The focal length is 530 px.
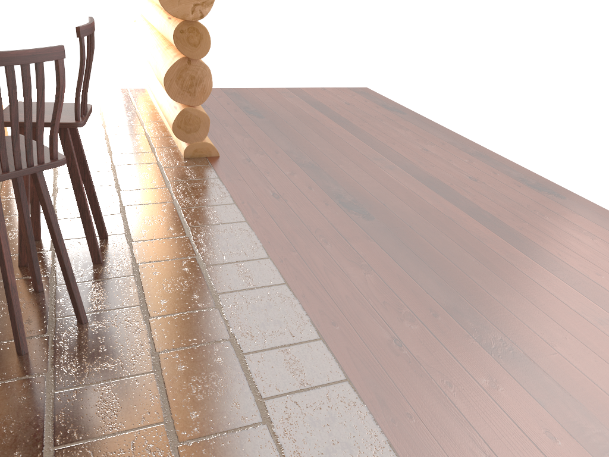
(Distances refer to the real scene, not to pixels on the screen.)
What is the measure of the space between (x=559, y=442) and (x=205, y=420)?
1.47m

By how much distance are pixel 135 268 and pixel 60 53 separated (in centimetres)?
139

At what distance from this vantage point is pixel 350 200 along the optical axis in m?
4.21

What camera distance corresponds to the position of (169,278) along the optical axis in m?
3.02

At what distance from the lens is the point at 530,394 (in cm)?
243

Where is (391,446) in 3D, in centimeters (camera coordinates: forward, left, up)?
(210, -35, -87)

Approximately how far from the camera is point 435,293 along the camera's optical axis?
312 cm

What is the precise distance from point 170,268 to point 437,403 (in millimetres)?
1674

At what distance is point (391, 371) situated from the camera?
98.2 inches

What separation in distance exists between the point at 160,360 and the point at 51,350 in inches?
19.8

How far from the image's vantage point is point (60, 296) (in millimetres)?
2796

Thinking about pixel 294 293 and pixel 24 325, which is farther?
pixel 294 293

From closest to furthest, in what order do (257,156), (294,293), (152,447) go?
(152,447)
(294,293)
(257,156)

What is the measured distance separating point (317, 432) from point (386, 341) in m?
0.70

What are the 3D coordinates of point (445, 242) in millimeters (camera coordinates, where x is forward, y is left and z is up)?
(3710, -994, -98)

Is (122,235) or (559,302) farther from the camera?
(122,235)

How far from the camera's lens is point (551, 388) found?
2477 millimetres

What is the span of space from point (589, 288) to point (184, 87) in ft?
11.2

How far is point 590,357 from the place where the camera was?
8.88ft

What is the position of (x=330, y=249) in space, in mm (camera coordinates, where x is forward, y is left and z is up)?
(3481, -171, -139)

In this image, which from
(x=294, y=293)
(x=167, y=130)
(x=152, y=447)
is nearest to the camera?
(x=152, y=447)

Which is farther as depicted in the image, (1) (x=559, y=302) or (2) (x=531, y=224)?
(2) (x=531, y=224)

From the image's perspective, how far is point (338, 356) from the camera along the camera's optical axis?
2556mm
